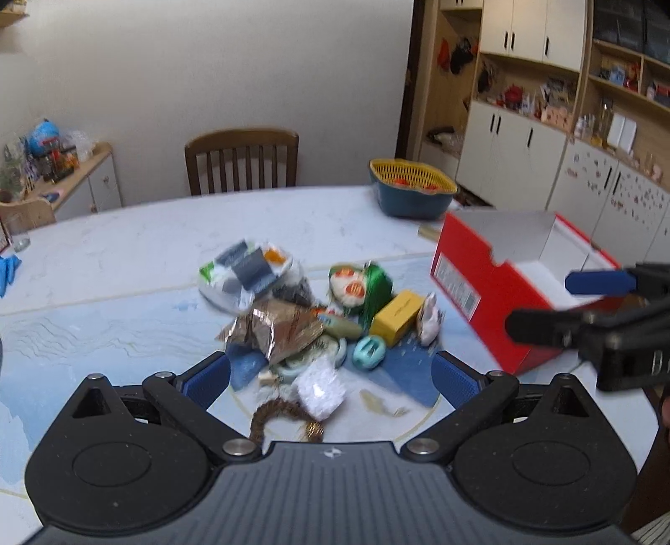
Which half, bottom or top, does the open red shoebox occupy after the frame is given a three-quarter turn anticlockwise?
bottom
Knock the brown foil packet at (276,327) into the open red shoebox: which way does the open red shoebox go on camera, right or left?
right
